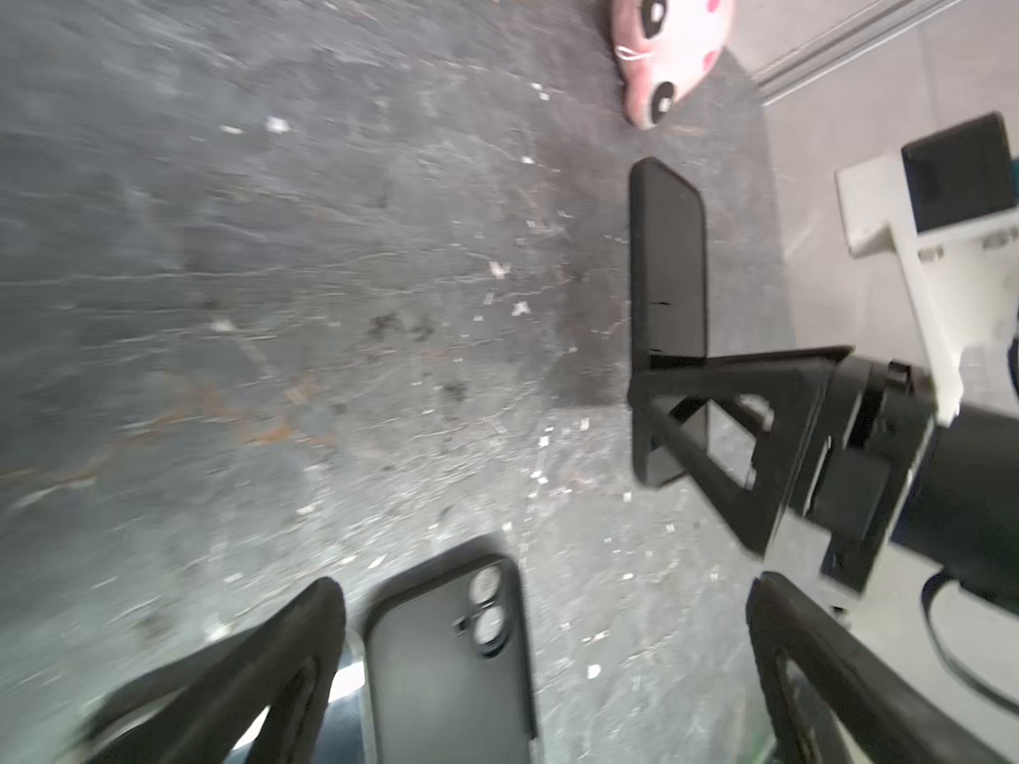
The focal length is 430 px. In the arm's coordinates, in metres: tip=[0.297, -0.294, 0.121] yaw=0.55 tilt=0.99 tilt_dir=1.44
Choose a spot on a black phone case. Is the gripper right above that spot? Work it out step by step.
Black phone case: at (450, 696)
Spot straight below the gripper: (354, 551)
Gap right in the picture: about 0.049 m
Gap up in the picture: about -0.062 m
Picture right, in the arm's axes = (cos(yaw), sin(yaw)) = (cos(0.55), sin(0.55)) = (0.853, 0.523)
Picture up, in the arm's axes = (-sin(yaw), cos(yaw)) = (-0.523, 0.853)
Move = gap right * picture right + gap up * picture up = 0.049 * (0.853, 0.523) + (-0.062) * (-0.523, 0.853) = (0.074, -0.027) m
Target = tip + move = (0.297, -0.294) + (0.074, -0.027) = (0.371, -0.321) m
Distance to move = sqrt(0.074^2 + (-0.027)^2) = 0.079 m
Lined up (within 0.02 m)? 0.079 >= 0.02, so no
